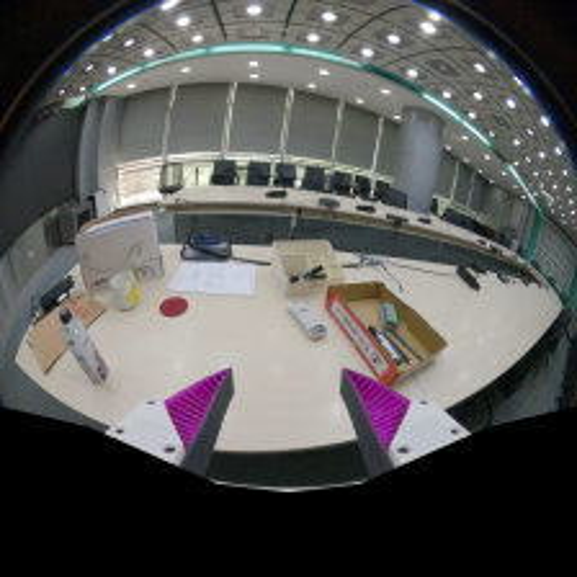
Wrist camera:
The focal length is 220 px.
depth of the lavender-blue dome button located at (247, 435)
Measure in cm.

There isn't a lavender-blue dome button in this view.

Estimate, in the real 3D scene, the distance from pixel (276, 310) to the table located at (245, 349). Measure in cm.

About 17.0 cm.

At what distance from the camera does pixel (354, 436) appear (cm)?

About 34.8 cm.

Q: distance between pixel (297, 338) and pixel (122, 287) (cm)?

About 51.2 cm.

